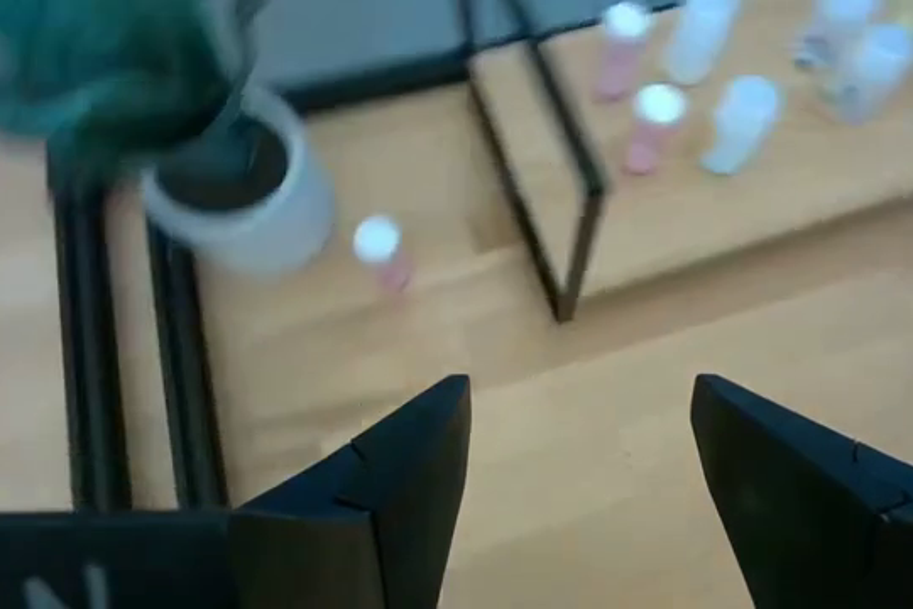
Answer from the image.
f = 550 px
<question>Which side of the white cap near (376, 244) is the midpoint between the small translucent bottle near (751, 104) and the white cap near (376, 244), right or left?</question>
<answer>right</answer>
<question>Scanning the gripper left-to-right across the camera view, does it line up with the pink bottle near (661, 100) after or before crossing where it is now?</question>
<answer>after</answer>
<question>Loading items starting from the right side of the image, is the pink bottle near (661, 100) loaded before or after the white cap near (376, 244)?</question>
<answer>before</answer>
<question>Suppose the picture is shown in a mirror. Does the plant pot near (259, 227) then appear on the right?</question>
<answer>yes</answer>
